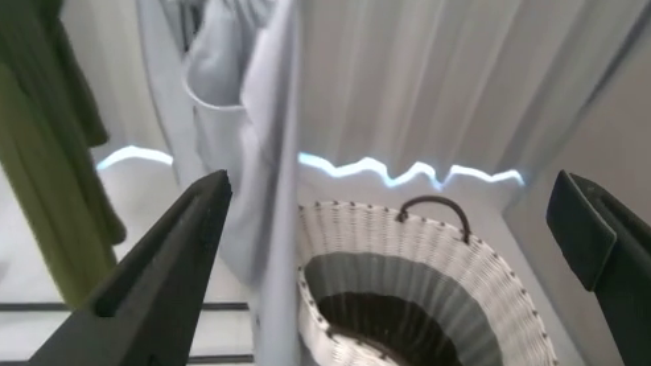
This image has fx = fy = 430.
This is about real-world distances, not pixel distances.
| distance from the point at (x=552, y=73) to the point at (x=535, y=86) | 6.6 cm. |
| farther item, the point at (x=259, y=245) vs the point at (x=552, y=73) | The point at (x=552, y=73). |
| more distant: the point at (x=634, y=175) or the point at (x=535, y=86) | The point at (x=535, y=86). |
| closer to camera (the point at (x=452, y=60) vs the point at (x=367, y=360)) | The point at (x=367, y=360). |
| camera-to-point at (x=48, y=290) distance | 113.3 cm. |
